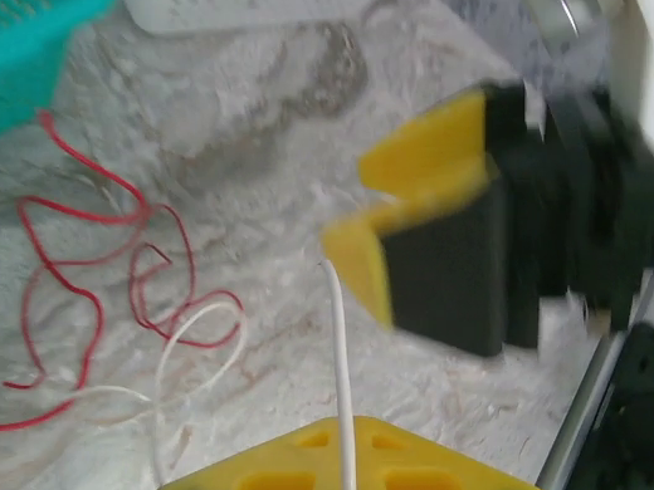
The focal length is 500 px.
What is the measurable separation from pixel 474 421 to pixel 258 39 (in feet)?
1.095

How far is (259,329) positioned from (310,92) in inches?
7.86

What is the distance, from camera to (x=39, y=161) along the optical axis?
0.995 ft

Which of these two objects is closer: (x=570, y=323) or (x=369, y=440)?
(x=369, y=440)

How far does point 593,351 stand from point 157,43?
41.4cm

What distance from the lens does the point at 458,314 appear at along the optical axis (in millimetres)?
142

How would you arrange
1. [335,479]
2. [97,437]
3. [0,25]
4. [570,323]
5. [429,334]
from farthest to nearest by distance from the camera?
[570,323]
[0,25]
[97,437]
[429,334]
[335,479]

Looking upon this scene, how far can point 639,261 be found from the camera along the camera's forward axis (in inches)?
5.12

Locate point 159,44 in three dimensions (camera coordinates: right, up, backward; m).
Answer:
(-0.123, 0.147, -0.368)

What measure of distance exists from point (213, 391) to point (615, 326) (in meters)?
0.214

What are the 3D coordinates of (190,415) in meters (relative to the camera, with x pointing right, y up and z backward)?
(-0.076, -0.095, -0.273)

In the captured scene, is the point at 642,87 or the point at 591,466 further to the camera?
the point at 591,466

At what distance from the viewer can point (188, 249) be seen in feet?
1.024

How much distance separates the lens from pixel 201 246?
31.6cm

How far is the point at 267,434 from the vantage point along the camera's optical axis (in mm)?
283

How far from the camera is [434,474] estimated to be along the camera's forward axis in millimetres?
69

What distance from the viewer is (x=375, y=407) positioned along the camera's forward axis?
1.019 ft

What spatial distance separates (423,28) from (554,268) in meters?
0.408

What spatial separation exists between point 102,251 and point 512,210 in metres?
0.245

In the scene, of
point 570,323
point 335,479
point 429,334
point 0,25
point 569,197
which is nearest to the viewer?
point 335,479

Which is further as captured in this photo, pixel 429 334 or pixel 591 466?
pixel 591 466

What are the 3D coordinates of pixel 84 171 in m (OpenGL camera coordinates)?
(-0.150, 0.045, -0.310)

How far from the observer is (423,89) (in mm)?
446
